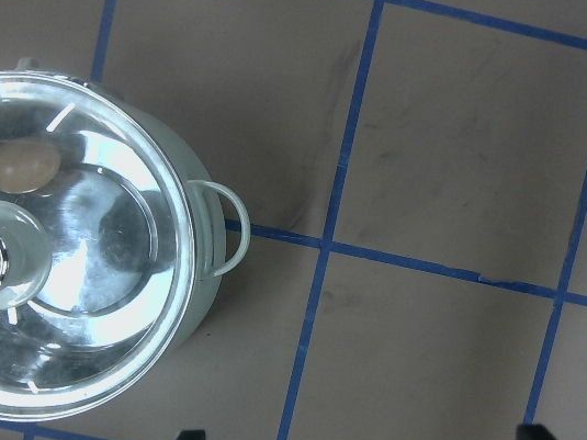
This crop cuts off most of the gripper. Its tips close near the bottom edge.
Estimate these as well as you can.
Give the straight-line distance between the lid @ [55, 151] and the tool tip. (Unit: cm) 32.6 cm
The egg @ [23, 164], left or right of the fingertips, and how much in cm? 23.6 cm left
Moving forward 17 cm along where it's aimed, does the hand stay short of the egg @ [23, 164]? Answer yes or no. yes
